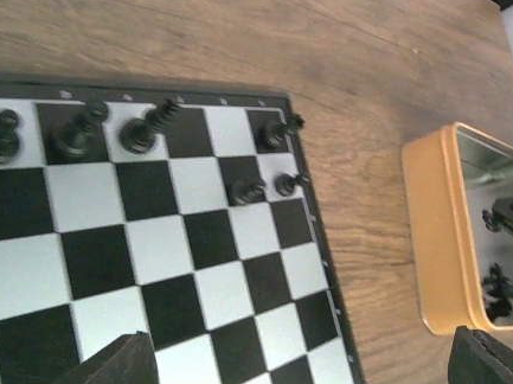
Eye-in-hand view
Q1. If you want to line up with the board located at (50, 257), is it a left or a right move? Tell me briefly.
A1. The board located at (50, 257)? left.

Q2. how far ahead along the gripper direction is the small black pawn located at (139, 132)
Answer in centimetres. Roughly is fine. Tell me briefly.
A2. Estimated 15 centimetres.

Q3. Sideways, where's the small black pawn located at (139, 132) compared to the fingertips? Answer in centimetres. Roughly is fine. Answer in a sentence.
A3. It's 8 centimetres to the left.

Q4. Along the approach axis only, how far from the fingertips to the board located at (50, 257)? Answer in centimetres. Roughly is fine. Tell me briefly.
A4. Around 10 centimetres to go.

